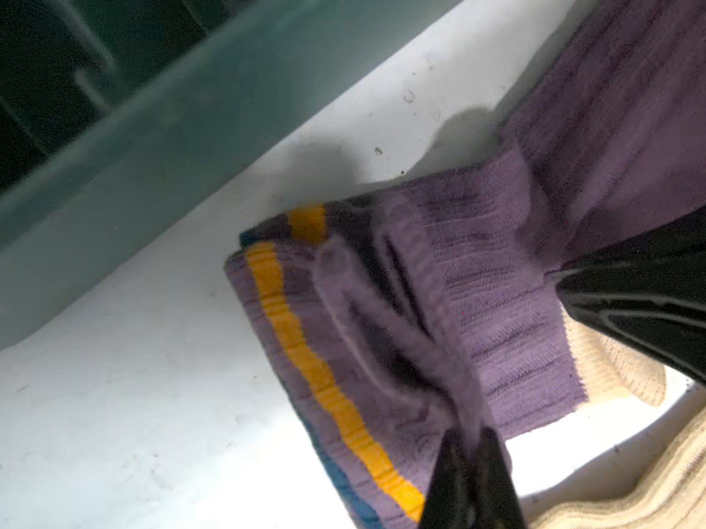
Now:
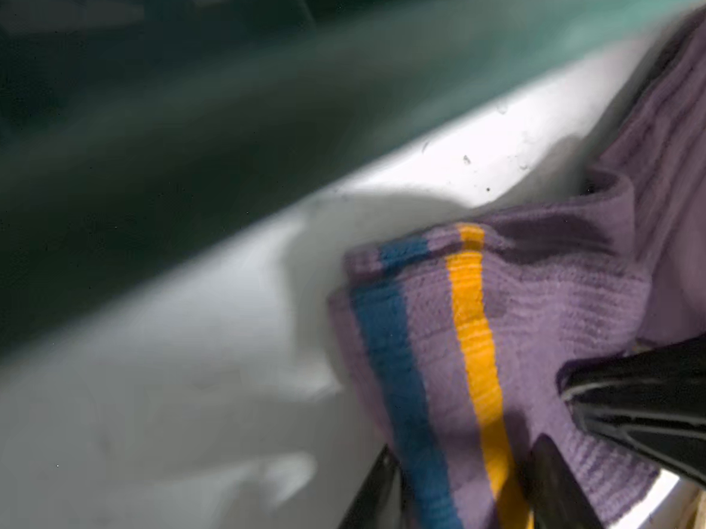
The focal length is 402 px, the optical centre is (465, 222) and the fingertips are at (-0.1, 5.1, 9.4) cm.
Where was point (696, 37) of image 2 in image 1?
out of view
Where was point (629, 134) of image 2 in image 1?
[543, 88]
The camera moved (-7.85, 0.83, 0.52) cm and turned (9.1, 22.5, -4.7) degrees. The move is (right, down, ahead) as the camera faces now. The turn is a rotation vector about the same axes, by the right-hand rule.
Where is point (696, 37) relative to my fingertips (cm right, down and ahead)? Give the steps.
Match in image 1: out of view, so can't triangulate
Depth by eye ≈ 15.1 cm
Right of the camera ≈ 8.7 cm
Down from the camera ≈ -6.5 cm
Offset = (right, down, depth) - fingertips = (8.7, -6.5, 15.1) - (-0.1, 5.1, 9.4) = (8.8, -11.6, 5.7) cm
If I closed now, would that point be between the fingertips? no
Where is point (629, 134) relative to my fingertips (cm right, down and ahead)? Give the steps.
Match in image 1: (543, 88)
Lens distortion: small
With the camera's turn undone = (543, 88) rotated by (-9.1, -22.5, 4.7) degrees = (391, 157)
Parallax in x = 391 - 629 = -238 px
Pixels from centre = 391 - 465 = -74 px
Depth = (focal length * move right - pixels from centre * move ahead) / parallax = (402 * (-7.85) - (-74) * 0.52) / (-238) = (-3155.7 - (-38.48)) / (-238) = -3117.22 / (-238) = 13.1 cm
Right of the camera ≈ 5.3 cm
Down from the camera ≈ -2.7 cm
Offset = (right, down, depth) - fingertips = (5.3, -2.7, 13.1) - (-0.1, 5.1, 9.4) = (5.4, -7.8, 3.7) cm
If I closed now, would that point be between the fingertips? no
